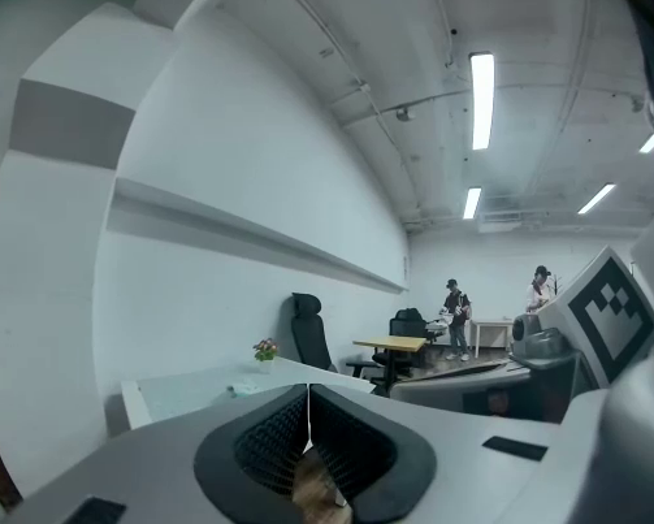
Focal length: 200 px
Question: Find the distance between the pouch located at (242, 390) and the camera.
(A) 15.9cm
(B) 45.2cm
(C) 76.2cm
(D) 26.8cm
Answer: B

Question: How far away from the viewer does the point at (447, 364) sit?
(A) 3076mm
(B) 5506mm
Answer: A

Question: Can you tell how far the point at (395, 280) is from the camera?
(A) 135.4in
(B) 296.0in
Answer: A

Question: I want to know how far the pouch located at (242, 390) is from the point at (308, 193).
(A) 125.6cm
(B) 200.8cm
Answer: A

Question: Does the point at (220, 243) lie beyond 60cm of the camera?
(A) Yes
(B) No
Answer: A

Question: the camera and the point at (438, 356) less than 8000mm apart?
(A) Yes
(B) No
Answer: A

